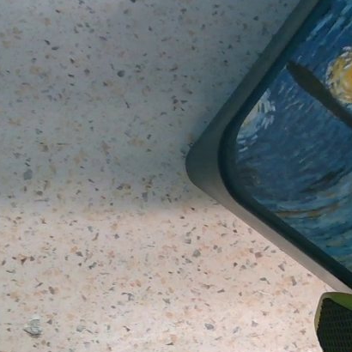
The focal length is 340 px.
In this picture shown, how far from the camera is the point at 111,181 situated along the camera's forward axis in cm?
15.2

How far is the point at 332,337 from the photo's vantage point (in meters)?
0.089

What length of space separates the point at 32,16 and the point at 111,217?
98 mm

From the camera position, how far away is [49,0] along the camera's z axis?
148 millimetres

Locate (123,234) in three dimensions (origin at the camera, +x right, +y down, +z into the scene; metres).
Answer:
(-0.024, 0.027, 0.152)

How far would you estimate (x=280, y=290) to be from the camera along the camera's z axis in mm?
160

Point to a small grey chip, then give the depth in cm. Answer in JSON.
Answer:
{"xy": [33, 327], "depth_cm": 14.7}

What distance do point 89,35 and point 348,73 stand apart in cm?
11.2

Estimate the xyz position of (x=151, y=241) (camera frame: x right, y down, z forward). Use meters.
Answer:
(-0.012, 0.030, 0.154)

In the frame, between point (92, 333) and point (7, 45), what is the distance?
0.453 feet

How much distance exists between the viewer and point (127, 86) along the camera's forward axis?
0.152 metres

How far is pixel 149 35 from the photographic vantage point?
0.504 ft

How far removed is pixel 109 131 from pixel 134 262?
61 mm

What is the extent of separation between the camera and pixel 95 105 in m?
0.151

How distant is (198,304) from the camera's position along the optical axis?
0.511ft
